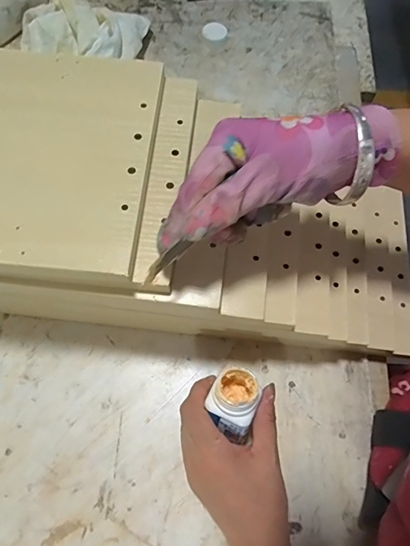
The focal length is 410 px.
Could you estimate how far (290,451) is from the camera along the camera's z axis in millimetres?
373

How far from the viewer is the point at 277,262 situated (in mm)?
339

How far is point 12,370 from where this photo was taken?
39.5 cm

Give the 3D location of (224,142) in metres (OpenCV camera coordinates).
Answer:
(0.012, -0.077, 0.242)

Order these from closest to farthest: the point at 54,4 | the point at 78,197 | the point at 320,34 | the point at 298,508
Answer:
the point at 78,197 → the point at 298,508 → the point at 54,4 → the point at 320,34

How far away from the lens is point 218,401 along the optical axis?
0.313 meters

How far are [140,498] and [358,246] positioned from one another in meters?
0.309

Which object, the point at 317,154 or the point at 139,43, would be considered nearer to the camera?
the point at 317,154

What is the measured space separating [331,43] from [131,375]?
1.746ft

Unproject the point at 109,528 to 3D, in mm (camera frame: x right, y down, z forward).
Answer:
(-81, 216, 346)

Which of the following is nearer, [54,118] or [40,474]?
[54,118]

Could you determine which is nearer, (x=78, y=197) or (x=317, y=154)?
(x=317, y=154)

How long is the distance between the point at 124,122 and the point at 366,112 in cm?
17.8

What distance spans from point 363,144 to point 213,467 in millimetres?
249

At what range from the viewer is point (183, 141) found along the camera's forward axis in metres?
0.334

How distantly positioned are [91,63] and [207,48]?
286 mm

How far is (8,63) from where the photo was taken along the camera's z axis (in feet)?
1.108

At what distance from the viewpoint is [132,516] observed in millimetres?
350

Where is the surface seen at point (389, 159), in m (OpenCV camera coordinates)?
(0.113, -0.069, 0.251)

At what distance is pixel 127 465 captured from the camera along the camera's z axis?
36.5cm

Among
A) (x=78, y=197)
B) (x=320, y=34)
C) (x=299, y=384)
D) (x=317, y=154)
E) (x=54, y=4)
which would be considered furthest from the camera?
(x=320, y=34)

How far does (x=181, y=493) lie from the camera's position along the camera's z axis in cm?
35.8

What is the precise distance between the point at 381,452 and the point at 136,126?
33.7cm
